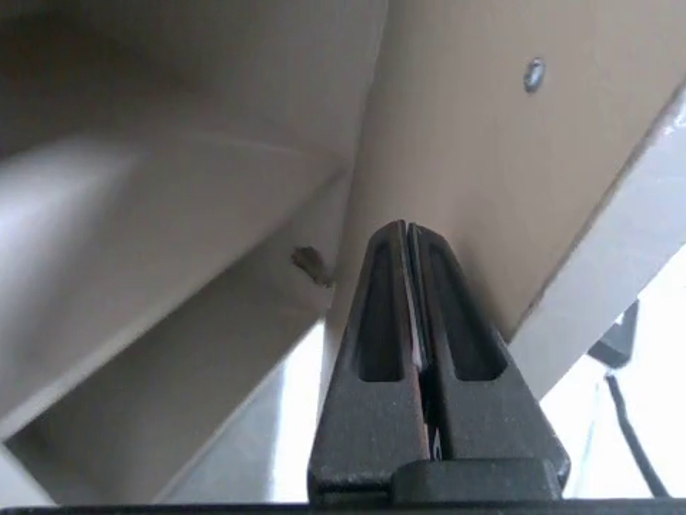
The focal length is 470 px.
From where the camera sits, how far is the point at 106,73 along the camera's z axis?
56.7cm

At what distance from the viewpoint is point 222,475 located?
2.145 feet

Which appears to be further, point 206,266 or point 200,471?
point 200,471

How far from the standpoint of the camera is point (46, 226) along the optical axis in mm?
401

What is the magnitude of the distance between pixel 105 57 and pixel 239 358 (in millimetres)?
416

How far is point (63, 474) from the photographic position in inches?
20.99

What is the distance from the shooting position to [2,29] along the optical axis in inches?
23.35

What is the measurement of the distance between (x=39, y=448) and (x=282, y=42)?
1.709 ft

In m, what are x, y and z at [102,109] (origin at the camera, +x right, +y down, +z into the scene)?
(-0.259, -0.160, 0.520)

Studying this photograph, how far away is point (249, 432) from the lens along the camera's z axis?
2.259 ft

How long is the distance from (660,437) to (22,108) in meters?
1.035

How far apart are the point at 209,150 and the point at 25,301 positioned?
22.9cm

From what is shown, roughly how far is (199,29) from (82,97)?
14.9 cm

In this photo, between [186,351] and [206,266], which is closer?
[206,266]

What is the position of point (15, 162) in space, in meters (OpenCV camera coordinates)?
(-0.299, -0.087, 0.444)

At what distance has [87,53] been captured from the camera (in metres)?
0.587

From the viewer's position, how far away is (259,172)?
0.497m

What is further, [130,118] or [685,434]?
[685,434]

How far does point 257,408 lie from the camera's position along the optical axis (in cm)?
71.9

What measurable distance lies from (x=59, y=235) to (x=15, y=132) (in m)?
0.155

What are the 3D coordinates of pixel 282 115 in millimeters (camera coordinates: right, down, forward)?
(-66, -159, 528)
